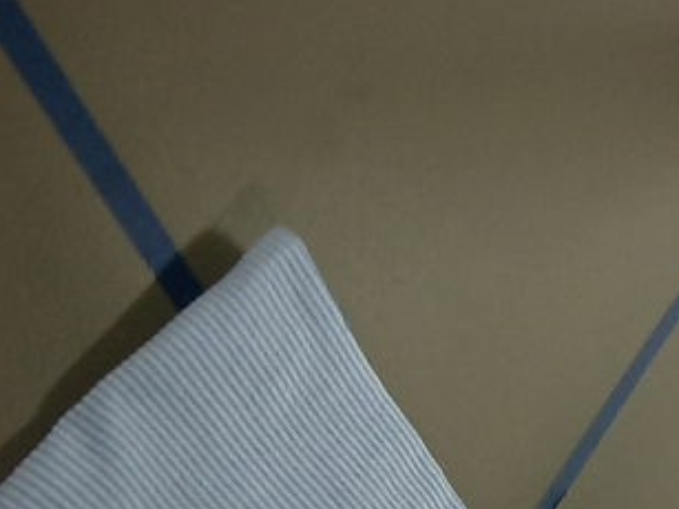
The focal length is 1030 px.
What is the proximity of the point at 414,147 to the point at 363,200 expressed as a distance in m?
0.030

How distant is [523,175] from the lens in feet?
1.252

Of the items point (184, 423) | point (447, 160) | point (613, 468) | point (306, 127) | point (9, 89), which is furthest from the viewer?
point (613, 468)

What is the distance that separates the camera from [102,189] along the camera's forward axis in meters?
0.268

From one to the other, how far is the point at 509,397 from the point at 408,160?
98mm

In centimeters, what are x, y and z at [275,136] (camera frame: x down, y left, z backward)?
(-3.4, 1.9, -30.5)

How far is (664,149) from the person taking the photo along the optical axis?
1.458 ft

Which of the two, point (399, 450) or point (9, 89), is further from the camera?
point (399, 450)

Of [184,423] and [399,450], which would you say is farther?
[399,450]

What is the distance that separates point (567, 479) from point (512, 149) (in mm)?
131

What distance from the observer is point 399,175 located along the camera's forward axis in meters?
0.338

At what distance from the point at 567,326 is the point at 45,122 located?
0.725 ft

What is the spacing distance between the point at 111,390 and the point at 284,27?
11.8cm

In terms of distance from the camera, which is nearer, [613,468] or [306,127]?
[306,127]

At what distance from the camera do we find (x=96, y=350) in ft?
0.874

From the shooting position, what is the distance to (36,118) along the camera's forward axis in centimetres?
25.8

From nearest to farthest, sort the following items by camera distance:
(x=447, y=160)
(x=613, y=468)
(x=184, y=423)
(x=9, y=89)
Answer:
(x=9, y=89) < (x=184, y=423) < (x=447, y=160) < (x=613, y=468)

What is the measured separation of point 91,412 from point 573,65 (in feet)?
0.779

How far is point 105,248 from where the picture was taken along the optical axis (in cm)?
26.8

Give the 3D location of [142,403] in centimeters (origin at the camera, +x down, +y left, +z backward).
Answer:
(3.9, 5.1, -27.0)

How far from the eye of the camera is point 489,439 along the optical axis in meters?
0.367

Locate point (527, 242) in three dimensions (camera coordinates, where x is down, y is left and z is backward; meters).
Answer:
(-0.005, -0.070, -0.382)

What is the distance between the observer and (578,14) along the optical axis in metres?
0.404
